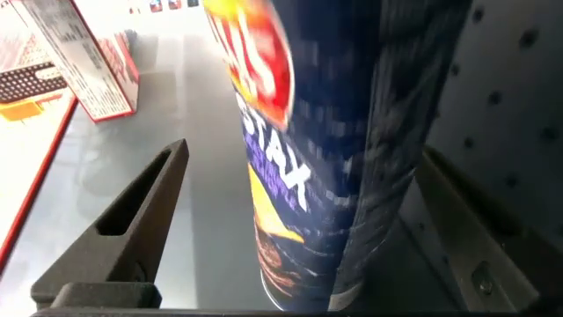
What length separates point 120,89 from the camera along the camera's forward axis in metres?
0.31

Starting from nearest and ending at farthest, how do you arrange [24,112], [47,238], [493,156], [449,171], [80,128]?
1. [449,171]
2. [493,156]
3. [47,238]
4. [80,128]
5. [24,112]

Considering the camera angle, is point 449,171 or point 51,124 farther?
point 51,124

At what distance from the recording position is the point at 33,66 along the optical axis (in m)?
0.59

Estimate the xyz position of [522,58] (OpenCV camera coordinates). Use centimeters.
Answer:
(8.6, -3.5, 10.1)

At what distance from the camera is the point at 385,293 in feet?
0.61

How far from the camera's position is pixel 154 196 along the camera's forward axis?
0.293 ft

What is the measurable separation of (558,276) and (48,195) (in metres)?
0.34

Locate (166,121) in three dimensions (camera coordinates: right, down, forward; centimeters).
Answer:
(-13.0, -4.3, 33.1)

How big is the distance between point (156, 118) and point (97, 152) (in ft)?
0.23

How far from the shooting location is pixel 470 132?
131 millimetres

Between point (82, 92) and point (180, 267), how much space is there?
0.22m

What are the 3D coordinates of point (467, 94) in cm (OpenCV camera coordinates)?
(8.4, -2.8, 12.7)

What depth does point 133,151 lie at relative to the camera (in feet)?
0.98

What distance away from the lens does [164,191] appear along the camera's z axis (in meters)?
0.10

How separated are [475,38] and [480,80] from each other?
1.7 centimetres

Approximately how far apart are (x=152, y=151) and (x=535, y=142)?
0.30 metres

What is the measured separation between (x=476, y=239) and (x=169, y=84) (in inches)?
15.17

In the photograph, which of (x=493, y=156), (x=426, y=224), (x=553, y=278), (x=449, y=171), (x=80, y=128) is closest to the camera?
(x=553, y=278)

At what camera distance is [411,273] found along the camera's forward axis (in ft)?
0.62

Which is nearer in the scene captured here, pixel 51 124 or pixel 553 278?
pixel 553 278

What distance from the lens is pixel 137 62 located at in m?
0.43

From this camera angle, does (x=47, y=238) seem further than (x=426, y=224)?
Yes
